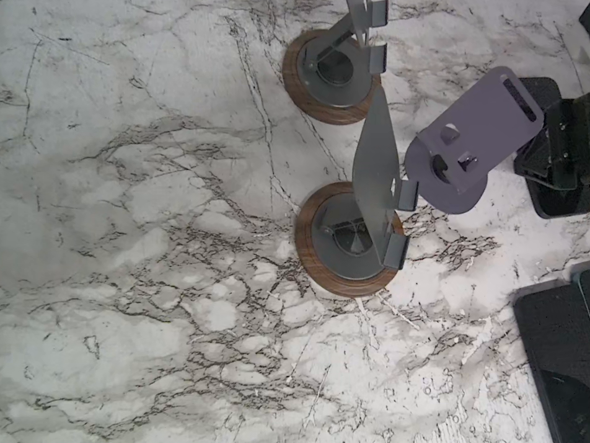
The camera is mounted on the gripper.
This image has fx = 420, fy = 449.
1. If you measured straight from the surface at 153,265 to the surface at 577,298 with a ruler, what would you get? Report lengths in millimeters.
roughly 366mm
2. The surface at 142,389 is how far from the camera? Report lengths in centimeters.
roughly 29.1cm
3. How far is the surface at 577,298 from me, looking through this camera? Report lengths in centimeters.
roughly 35.1cm
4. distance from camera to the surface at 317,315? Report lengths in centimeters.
roughly 32.3cm
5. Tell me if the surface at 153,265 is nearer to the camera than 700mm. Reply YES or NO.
YES
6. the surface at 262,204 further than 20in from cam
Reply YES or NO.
NO
